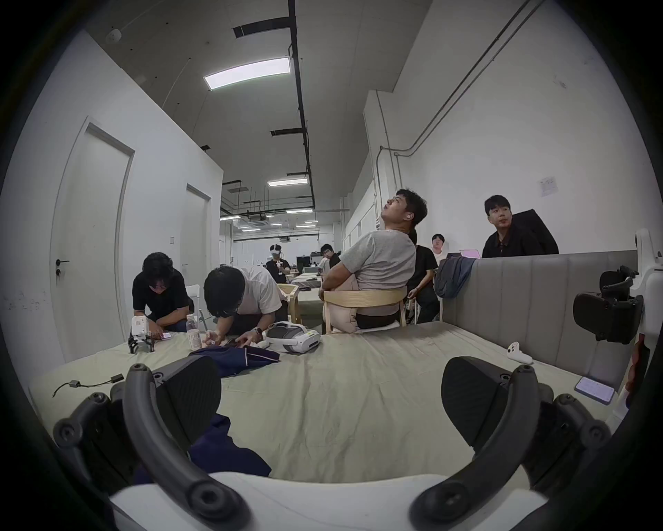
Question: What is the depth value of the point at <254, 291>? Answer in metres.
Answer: 1.07 m

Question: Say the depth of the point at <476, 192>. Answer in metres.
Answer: 2.03 m

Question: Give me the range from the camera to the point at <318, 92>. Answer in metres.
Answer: 3.68 m

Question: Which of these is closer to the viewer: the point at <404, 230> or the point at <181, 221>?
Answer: the point at <404, 230>

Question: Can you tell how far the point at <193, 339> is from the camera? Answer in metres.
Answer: 0.78 m

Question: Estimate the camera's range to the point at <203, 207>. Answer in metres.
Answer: 3.15 m

